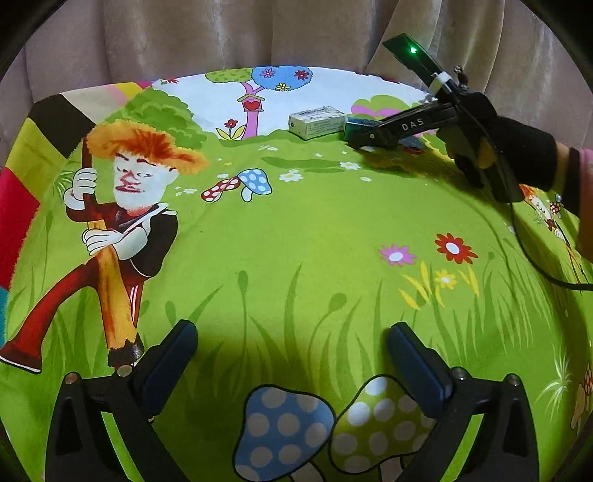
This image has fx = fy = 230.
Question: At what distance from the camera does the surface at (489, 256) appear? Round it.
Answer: about 14 centimetres

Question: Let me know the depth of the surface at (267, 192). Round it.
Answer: about 18 centimetres

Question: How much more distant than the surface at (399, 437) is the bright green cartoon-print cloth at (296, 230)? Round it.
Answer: about 8 centimetres

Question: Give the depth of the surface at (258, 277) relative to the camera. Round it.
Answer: about 13 centimetres

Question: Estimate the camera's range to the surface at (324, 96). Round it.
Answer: about 29 centimetres

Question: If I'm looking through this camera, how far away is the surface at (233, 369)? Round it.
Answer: about 10 centimetres

